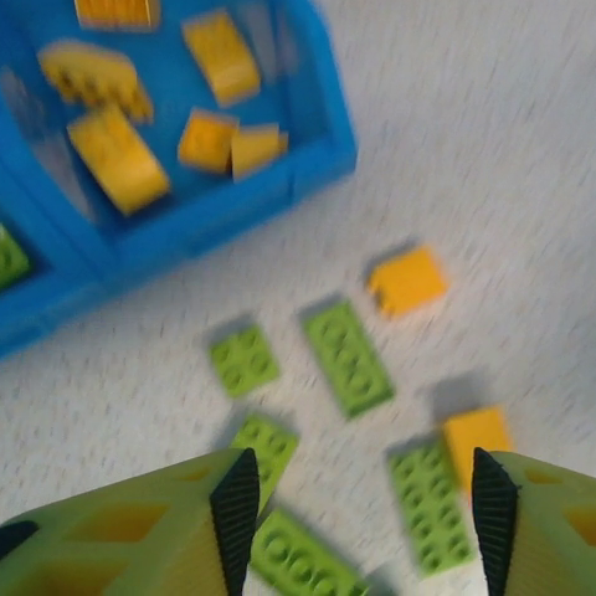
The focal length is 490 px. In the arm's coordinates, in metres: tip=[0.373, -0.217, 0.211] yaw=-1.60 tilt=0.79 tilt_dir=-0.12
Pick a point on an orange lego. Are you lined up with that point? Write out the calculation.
Orange lego: at (410, 279)
Where the gripper would land, going straight down: (335, 460)
Offset right in the image ≈ 0.042 m
Offset up in the image ≈ 0.103 m
Image right, in the arm's axes = (cos(yaw), sin(yaw)) = (cos(-1.60), sin(-1.60)) = (-0.029, -1.000)
Image up, in the arm's axes = (-sin(yaw), cos(yaw)) = (1.000, -0.029)
Move = offset right × image right + offset up × image up = 0.042 × (-0.029, -1.000) + 0.103 × (1.000, -0.029) = (0.102, -0.045) m
New position = tip + move = (0.373, -0.217) + (0.102, -0.045) = (0.475, -0.262) m
Length of the move = √(0.102² + (-0.045)²) = 0.111 m
Lined up (within 0.02 m)? 0.111 ≥ 0.02, so no
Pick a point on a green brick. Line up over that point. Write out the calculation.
Green brick: at (354, 371)
Where the gripper would land, going straight down: (335, 460)
Offset right in the image ≈ 0.010 m
Offset up in the image ≈ 0.049 m
Image right, in the arm's axes = (cos(yaw), sin(yaw)) = (cos(-1.60), sin(-1.60)) = (-0.029, -1.000)
Image up, in the arm's axes = (-sin(yaw), cos(yaw)) = (1.000, -0.029)
Move = offset right × image right + offset up × image up = 0.010 × (-0.029, -1.000) + 0.049 × (1.000, -0.029) = (0.049, -0.011) m
New position = tip + move = (0.373, -0.217) + (0.049, -0.011) = (0.422, -0.228) m
Length of the move = √(0.049² + (-0.011)²) = 0.050 m
Lined up already (within 0.02 m)? 0.050 ≥ 0.02, so no
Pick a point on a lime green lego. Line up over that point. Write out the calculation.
Lime green lego: at (424, 483)
Where the gripper would land, going straight down: (335, 460)
Offset right in the image ≈ 0.048 m
Offset up in the image ≈ -0.012 m
Image right, in the arm's axes = (cos(yaw), sin(yaw)) = (cos(-1.60), sin(-1.60)) = (-0.029, -1.000)
Image up, in the arm's axes = (-sin(yaw), cos(yaw)) = (1.000, -0.029)
Move = offset right × image right + offset up × image up = 0.048 × (-0.029, -1.000) + (-0.012) × (1.000, -0.029) = (-0.013, -0.048) m
New position = tip + move = (0.373, -0.217) + (-0.013, -0.048) = (0.360, -0.265) m
Length of the move = √((-0.013)² + (-0.048)²) = 0.050 m
Lined up already (within 0.02 m)? 0.050 ≥ 0.02, so no
